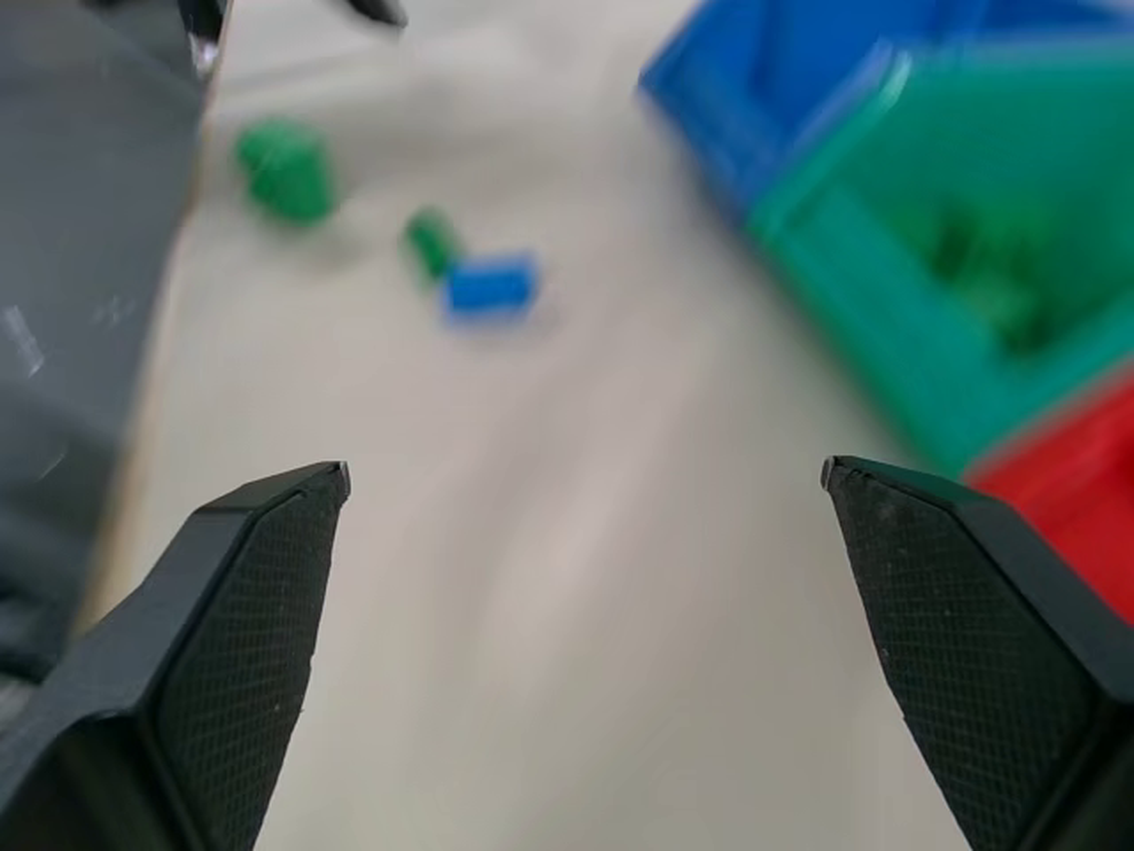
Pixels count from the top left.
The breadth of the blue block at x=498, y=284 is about 1.8 centimetres.
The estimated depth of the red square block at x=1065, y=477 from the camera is 15.5 centimetres.
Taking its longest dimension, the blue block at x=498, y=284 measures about 3.2 centimetres.
